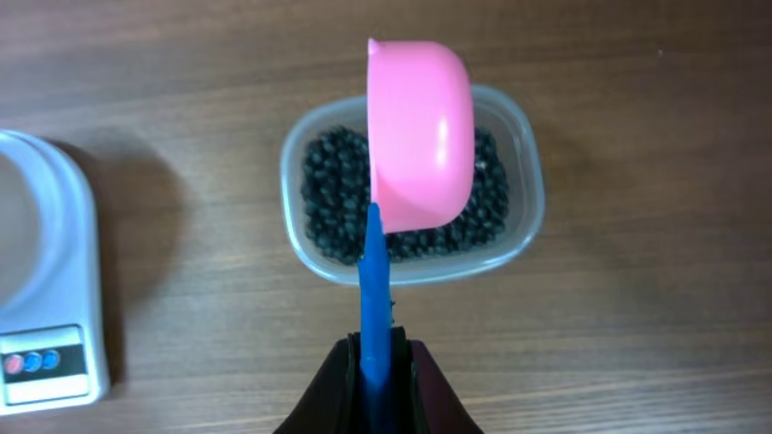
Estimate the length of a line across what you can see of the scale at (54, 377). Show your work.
Actual span ≈ 20.1 cm
Edges: (54, 147), (54, 408)
Span in pixels = 408 - 147 = 261 px
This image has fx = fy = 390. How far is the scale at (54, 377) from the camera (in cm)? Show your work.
Depth = focal length × actual span / span in pixels = 390 × 20.1 / 261 = 30.0 cm
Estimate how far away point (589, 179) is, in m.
0.311
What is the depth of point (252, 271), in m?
0.314
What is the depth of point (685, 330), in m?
0.295
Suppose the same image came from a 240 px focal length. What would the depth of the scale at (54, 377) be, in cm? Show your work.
Depth = focal length × actual span / span in pixels = 240 × 20.1 / 261 = 18.5 cm
